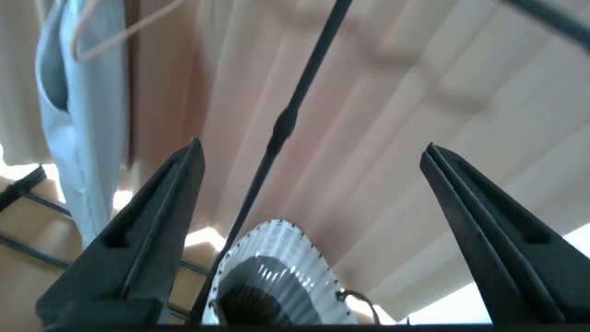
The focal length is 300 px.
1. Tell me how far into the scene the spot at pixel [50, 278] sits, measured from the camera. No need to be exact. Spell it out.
eighty-eight centimetres
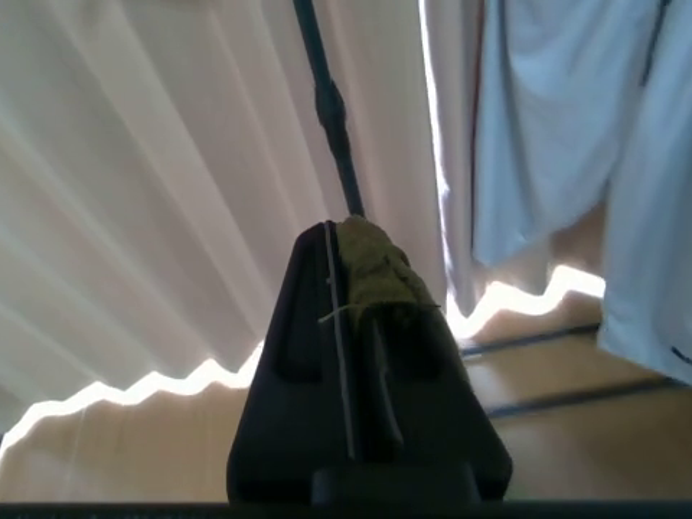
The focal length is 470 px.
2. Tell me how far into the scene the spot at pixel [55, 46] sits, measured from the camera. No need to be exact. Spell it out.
sixty-six centimetres
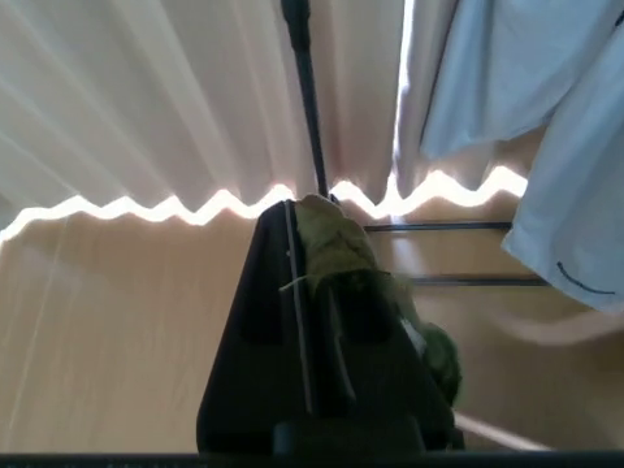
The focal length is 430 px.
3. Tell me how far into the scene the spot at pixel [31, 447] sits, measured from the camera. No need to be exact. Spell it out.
one hundred eighteen centimetres
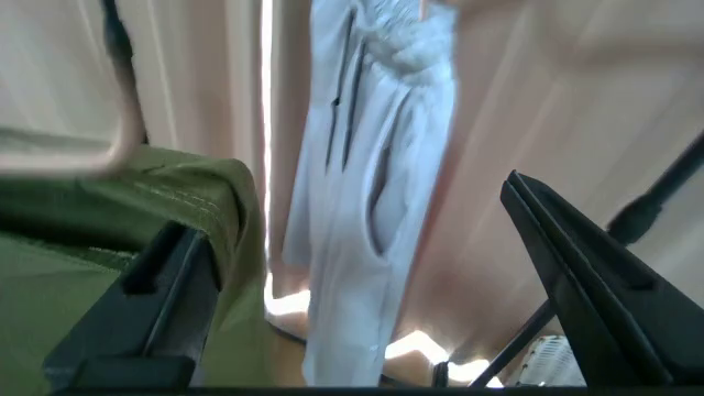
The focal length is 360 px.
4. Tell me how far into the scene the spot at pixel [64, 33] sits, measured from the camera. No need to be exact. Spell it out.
seventy-two centimetres
